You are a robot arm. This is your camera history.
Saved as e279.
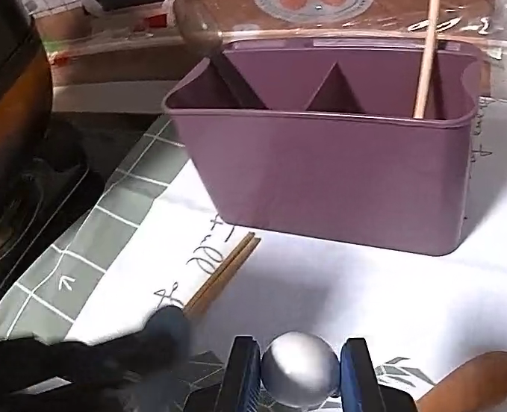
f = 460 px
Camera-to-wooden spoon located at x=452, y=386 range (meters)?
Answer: 0.217
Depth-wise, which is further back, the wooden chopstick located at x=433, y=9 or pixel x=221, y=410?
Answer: wooden chopstick located at x=433, y=9
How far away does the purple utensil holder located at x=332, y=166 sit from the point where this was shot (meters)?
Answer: 0.258
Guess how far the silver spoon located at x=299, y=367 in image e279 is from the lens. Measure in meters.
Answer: 0.111
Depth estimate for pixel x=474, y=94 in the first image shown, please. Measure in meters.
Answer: 0.216
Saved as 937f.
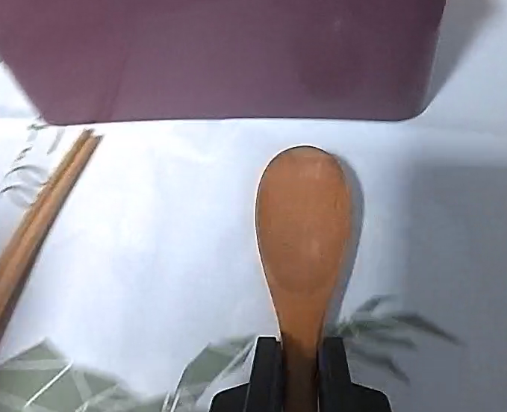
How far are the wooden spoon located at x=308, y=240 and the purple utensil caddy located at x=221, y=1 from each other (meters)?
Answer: 0.081
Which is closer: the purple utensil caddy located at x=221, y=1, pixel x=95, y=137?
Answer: purple utensil caddy located at x=221, y=1
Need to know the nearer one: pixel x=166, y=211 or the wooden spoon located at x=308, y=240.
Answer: wooden spoon located at x=308, y=240
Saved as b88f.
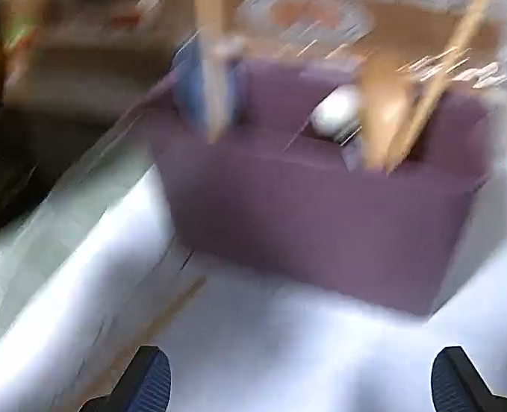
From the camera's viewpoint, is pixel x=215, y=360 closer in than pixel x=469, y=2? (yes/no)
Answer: Yes
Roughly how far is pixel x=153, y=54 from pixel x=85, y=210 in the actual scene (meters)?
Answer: 0.214
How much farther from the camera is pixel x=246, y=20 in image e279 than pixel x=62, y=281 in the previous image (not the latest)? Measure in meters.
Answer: 0.289
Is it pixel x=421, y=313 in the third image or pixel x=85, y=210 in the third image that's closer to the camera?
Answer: pixel x=421, y=313 in the third image
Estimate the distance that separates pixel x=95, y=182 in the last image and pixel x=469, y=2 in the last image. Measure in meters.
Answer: 0.326
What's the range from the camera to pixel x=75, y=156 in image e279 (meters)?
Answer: 0.455
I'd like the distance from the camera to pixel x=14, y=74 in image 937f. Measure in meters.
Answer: 0.178
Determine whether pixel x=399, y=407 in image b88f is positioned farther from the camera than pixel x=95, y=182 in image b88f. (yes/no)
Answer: No
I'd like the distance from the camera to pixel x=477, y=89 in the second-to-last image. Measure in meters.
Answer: 0.174
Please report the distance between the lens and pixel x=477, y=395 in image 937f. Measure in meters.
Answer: 0.114
